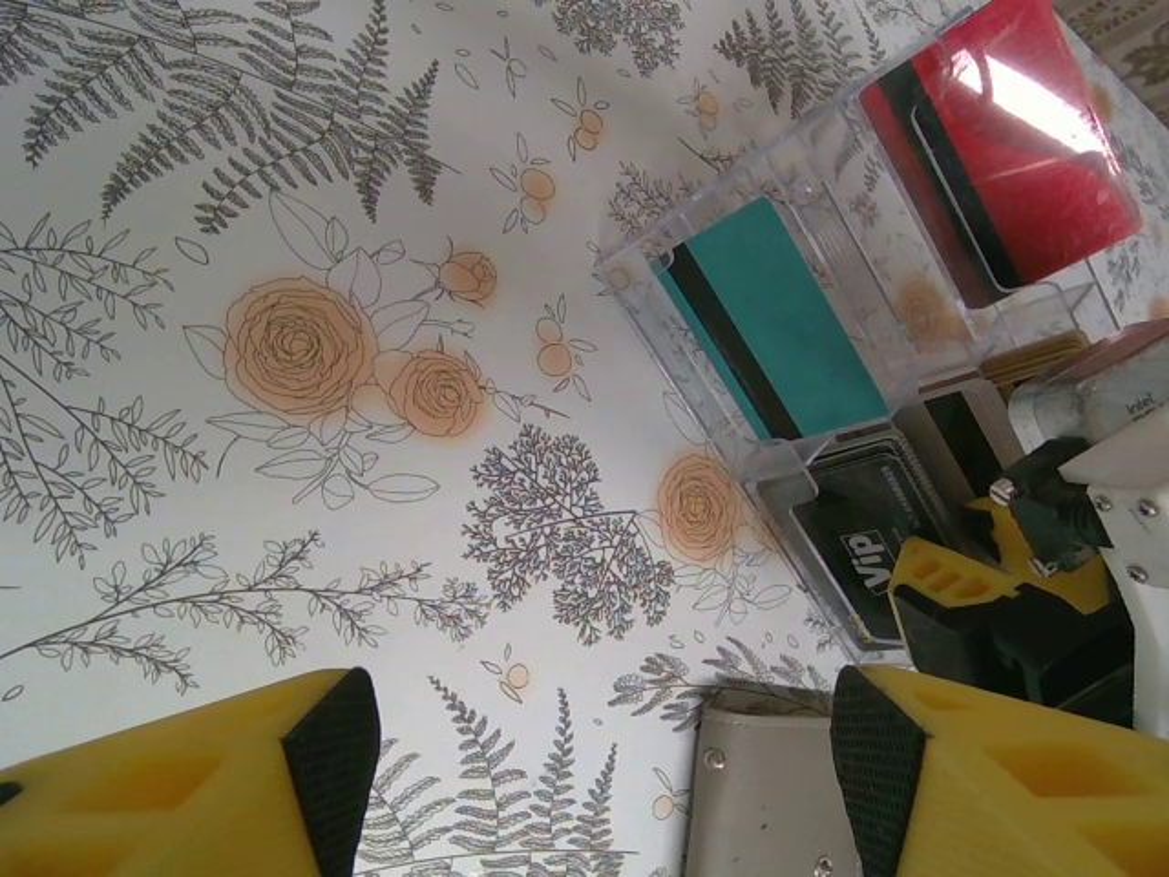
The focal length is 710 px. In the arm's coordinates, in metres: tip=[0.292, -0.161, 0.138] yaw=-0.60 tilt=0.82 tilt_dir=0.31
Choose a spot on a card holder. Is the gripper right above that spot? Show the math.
Card holder: at (769, 813)
Going straight down, the gripper lands at: (359, 628)
Gap right in the picture ≈ 0.136 m
Gap up in the picture ≈ -0.070 m
Picture right, in the arm's axes = (cos(yaw), sin(yaw)) = (cos(-0.60), sin(-0.60)) = (0.825, -0.565)
Picture up, in the arm's axes = (-sin(yaw), cos(yaw)) = (0.565, 0.825)
Move = gap right × picture right + gap up × picture up = 0.136 × (0.825, -0.565) + (-0.070) × (0.565, 0.825) = (0.073, -0.135) m
New position = tip + move = (0.292, -0.161) + (0.073, -0.135) = (0.365, -0.296) m
Length of the move = √(0.073² + (-0.135)²) = 0.153 m
Lined up (within 0.02 m)? 0.153 ≥ 0.02, so no
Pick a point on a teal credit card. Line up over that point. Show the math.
Teal credit card: at (740, 284)
Going straight down, the gripper lands at: (359, 628)
Gap right in the picture ≈ 0.107 m
Gap up in the picture ≈ 0.106 m
Picture right, in the arm's axes = (cos(yaw), sin(yaw)) = (cos(-0.60), sin(-0.60)) = (0.825, -0.565)
Picture up, in the arm's axes = (-sin(yaw), cos(yaw)) = (0.565, 0.825)
Move = gap right × picture right + gap up × picture up = 0.107 × (0.825, -0.565) + 0.106 × (0.565, 0.825) = (0.148, 0.027) m
New position = tip + move = (0.292, -0.161) + (0.148, 0.027) = (0.440, -0.134) m
Length of the move = √(0.148² + 0.027²) = 0.150 m
Lined up before moving (within 0.02 m)? 0.150 ≥ 0.02, so no
